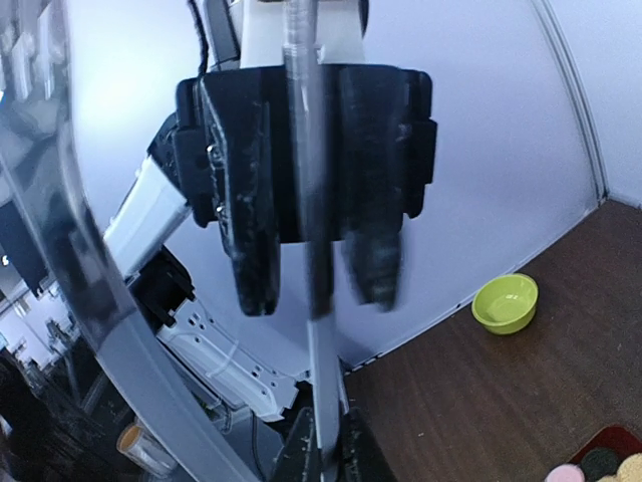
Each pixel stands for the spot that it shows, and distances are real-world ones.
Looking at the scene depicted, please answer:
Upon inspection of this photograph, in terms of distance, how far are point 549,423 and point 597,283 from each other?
259mm

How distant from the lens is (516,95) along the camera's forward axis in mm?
537

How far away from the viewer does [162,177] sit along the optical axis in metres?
0.234

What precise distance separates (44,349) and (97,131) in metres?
3.321

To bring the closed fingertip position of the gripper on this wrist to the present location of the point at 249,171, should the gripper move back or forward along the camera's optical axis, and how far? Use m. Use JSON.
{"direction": "back", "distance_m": 0.025}

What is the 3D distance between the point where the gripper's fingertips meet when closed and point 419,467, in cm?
41.2

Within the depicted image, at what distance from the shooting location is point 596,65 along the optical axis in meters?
0.445

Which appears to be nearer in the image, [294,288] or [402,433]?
[402,433]

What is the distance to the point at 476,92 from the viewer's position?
1.743 feet

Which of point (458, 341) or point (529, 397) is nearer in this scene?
point (529, 397)

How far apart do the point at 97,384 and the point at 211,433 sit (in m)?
3.722

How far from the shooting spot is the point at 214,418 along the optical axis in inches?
27.53

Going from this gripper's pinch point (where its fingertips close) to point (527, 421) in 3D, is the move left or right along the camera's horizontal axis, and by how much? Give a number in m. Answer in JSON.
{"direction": "right", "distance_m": 0.263}

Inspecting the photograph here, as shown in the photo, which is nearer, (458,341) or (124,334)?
(124,334)

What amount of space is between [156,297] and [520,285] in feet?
1.799

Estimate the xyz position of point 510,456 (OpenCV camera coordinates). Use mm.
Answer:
(231, 274, 323)

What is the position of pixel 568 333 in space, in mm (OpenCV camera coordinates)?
(368, 145, 413)

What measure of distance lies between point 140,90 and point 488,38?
0.617m

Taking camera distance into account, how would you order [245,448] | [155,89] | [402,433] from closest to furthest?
1. [402,433]
2. [155,89]
3. [245,448]

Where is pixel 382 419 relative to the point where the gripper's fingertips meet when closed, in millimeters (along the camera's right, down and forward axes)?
(90, 238, 401)

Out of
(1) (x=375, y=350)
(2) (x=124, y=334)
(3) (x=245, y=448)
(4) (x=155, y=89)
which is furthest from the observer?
(1) (x=375, y=350)

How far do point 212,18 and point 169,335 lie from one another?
13.37 inches

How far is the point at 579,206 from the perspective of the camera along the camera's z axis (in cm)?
62.2

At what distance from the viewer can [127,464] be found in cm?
197.6

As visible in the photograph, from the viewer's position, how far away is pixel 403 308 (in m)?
0.657

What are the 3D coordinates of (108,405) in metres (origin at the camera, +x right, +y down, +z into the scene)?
(-2.146, 1.648, 2.612)

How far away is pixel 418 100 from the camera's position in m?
0.124
